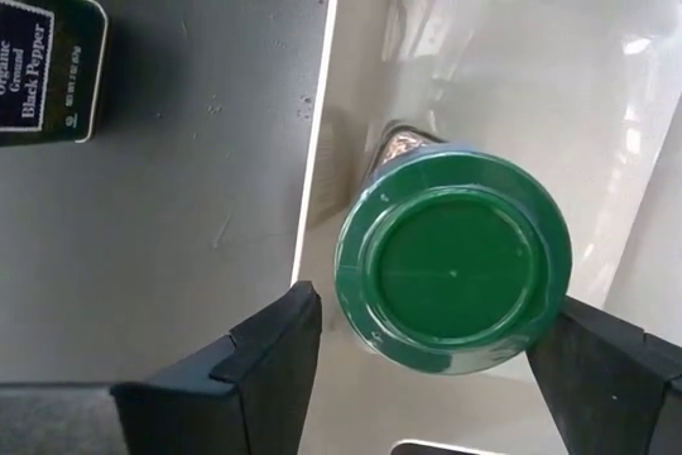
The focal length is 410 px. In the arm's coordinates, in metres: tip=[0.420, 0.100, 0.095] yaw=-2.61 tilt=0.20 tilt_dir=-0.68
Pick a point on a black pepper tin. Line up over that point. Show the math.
Black pepper tin: pixel (37, 70)
Where the gripper would land: (419, 302)
Error right in the image ~ -0.134 m
Error up in the image ~ 0.070 m
Image right, in the arm's axes = (cos(yaw), sin(yaw)) = (cos(-2.61), sin(-2.61)) = (-0.862, -0.507)
Image up, in the arm's axes = (-sin(yaw), cos(yaw)) = (0.507, -0.862)
Move = error right * image right + error up * image up = -0.134 * (-0.862, -0.507) + 0.070 * (0.507, -0.862) = (0.151, 0.008) m
Goal = tip + move = (0.420, 0.100) + (0.151, 0.008) = (0.571, 0.108) m
Length of the move = sqrt(0.151**2 + 0.008**2) = 0.151 m
Lined up already (within 0.02 m)? 0.151 >= 0.02, so no
